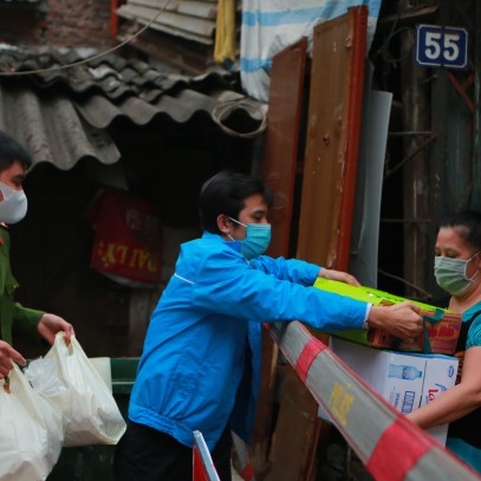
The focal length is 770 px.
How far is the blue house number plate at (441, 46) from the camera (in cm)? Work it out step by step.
Edges: (415, 46), (468, 46)
Real span ≈ 27.6 cm
Span in the image = 468 - 415 = 53 px
Depth = focal length * real span / span in the image = 770 * 27.6 / 53 = 401.0 cm
